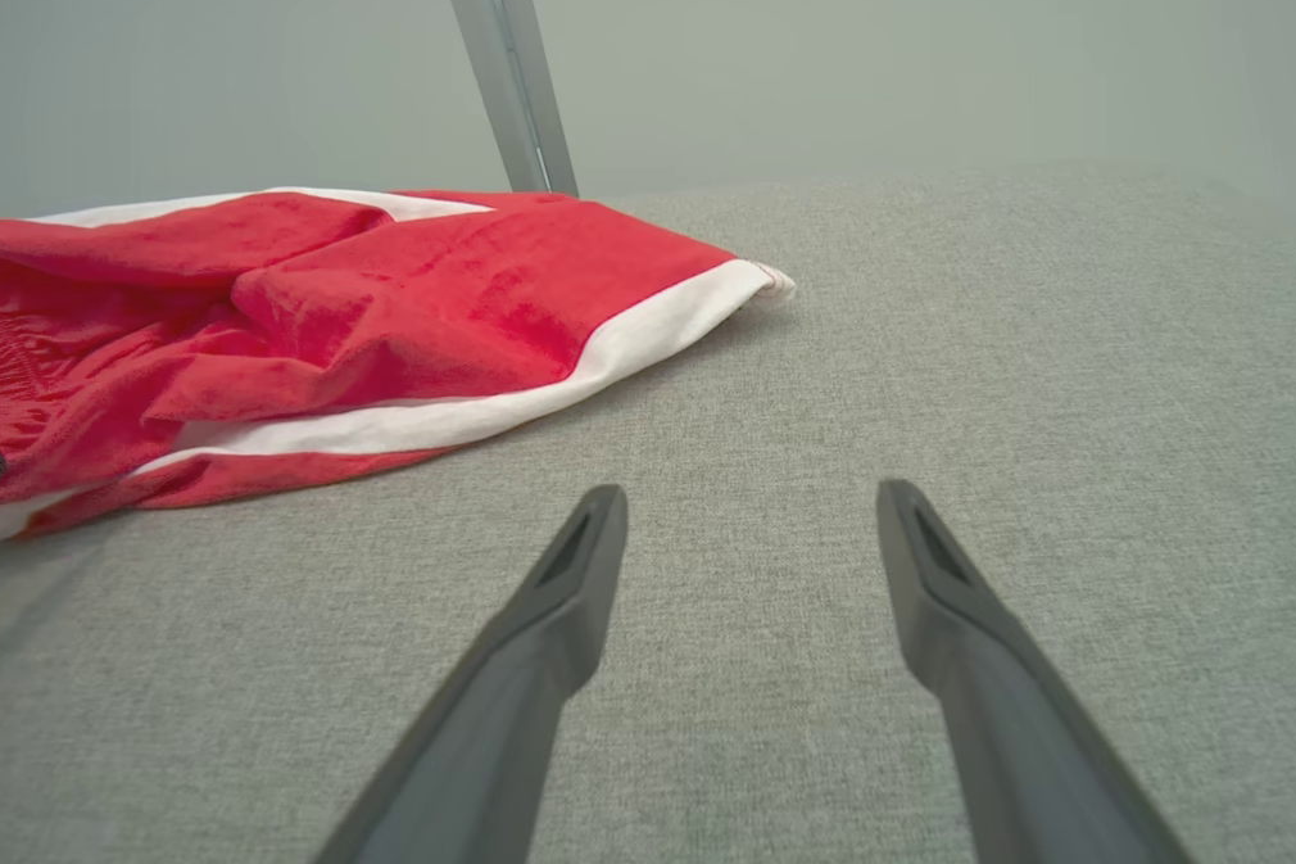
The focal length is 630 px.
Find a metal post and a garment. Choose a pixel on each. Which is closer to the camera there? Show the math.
Metal post: at (513, 86), depth ≈ 65.2 cm
Garment: at (331, 326), depth ≈ 21.7 cm
Comparison: 21.7 < 65.2
Closer to the camera: garment
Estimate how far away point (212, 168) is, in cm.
68.3
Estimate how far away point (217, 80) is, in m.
0.625
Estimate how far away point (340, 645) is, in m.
0.168
